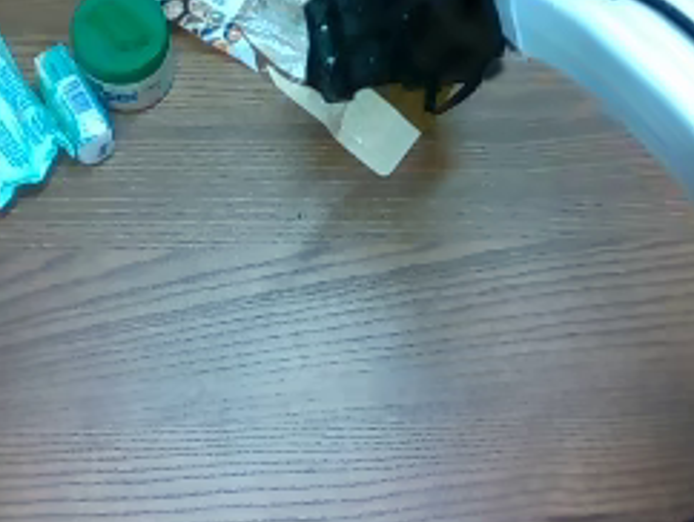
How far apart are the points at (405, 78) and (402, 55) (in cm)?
1.7
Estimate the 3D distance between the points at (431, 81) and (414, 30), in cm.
6.0
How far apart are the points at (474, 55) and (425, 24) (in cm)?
8.0
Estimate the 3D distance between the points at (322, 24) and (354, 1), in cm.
2.6
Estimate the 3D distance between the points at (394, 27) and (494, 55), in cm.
8.0
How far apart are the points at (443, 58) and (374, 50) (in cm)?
4.5
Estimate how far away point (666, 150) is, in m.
0.54
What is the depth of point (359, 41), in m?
0.78
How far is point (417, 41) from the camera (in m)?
0.75
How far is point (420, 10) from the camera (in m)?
0.73
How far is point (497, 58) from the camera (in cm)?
80.7
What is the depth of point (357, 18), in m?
0.79
